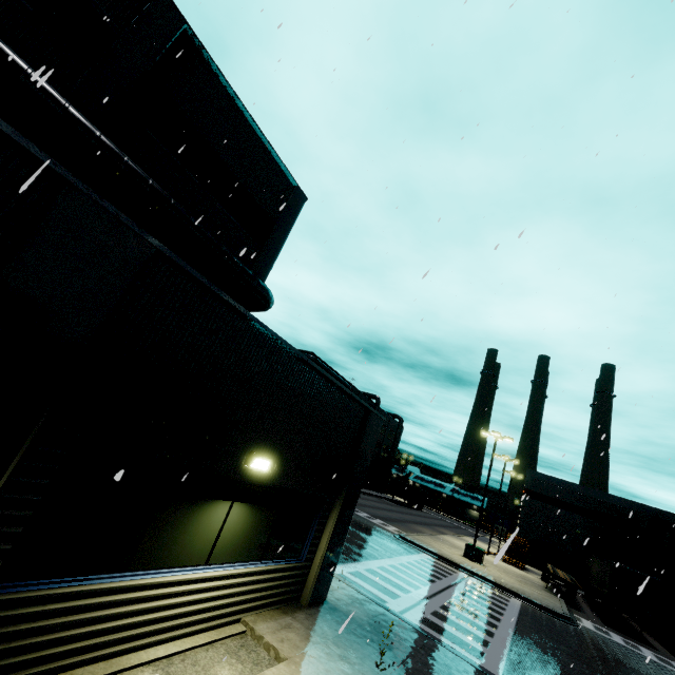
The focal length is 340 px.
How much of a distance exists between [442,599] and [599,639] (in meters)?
11.7

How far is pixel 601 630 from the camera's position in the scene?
20719 mm

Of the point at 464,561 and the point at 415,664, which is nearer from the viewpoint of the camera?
the point at 415,664

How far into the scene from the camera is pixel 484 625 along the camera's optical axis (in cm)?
1273

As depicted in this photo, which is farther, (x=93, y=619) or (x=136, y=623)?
(x=136, y=623)

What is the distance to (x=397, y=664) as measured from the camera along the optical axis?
7.06 metres

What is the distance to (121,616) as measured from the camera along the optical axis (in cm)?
461

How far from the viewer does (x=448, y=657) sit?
833 cm

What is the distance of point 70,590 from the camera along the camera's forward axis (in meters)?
4.05

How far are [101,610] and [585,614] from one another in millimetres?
33132

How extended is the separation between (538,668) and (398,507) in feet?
151

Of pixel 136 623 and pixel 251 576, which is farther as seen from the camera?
pixel 251 576

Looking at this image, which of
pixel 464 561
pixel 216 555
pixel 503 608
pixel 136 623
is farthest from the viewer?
pixel 464 561

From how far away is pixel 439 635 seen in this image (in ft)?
33.4

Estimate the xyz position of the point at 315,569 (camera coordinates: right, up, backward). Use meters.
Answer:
(-0.53, -5.69, -8.30)

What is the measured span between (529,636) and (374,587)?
7.33 m

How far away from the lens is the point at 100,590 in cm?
434

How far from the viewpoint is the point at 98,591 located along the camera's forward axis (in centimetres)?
432

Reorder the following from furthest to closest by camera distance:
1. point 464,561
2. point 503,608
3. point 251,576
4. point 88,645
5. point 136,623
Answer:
point 464,561, point 503,608, point 251,576, point 136,623, point 88,645

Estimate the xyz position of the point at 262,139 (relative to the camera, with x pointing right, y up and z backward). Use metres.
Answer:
(-3.42, 8.96, -15.29)

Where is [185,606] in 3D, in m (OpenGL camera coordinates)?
(-2.46, -4.34, -5.44)

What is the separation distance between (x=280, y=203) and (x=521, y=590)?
1096 inches

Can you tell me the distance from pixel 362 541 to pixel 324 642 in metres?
13.3
